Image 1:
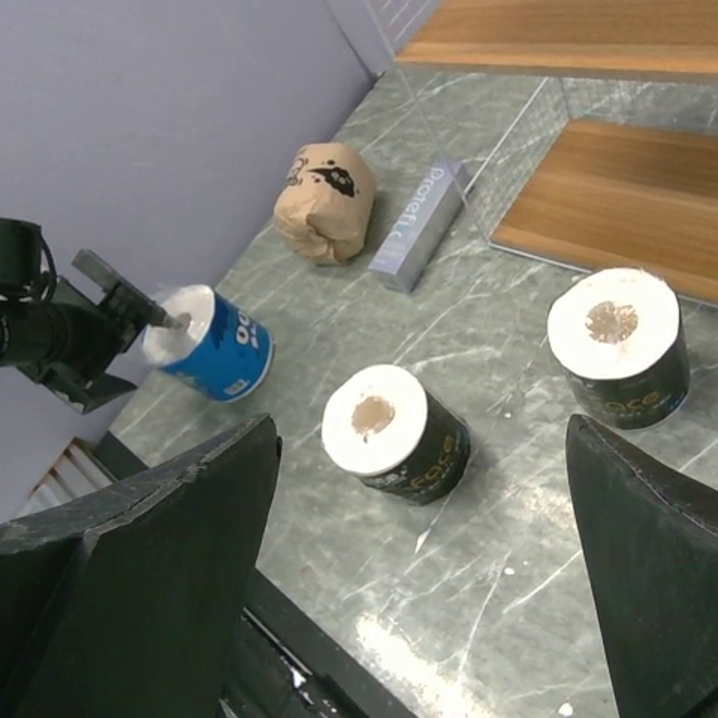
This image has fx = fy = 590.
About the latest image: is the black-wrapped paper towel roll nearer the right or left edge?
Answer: right
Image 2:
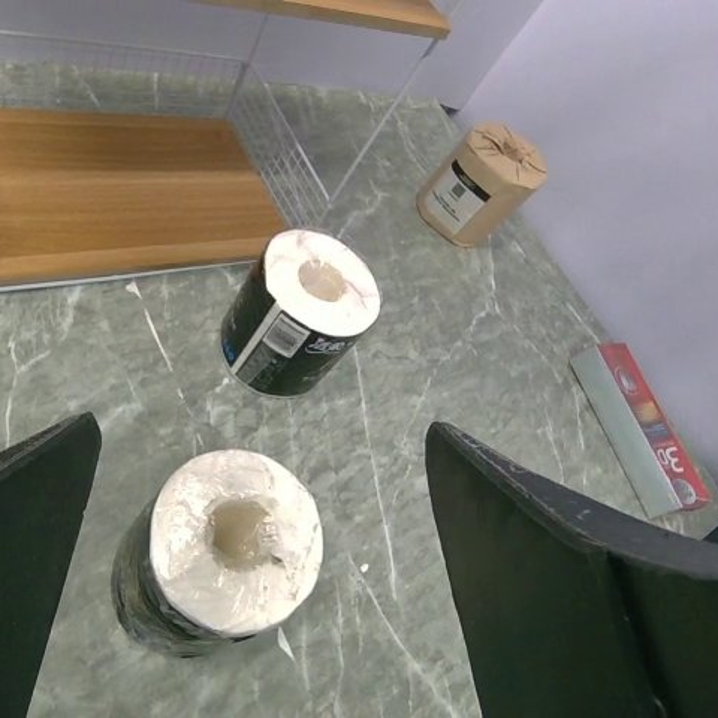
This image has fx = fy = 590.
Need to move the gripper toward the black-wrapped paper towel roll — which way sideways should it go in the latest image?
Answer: left
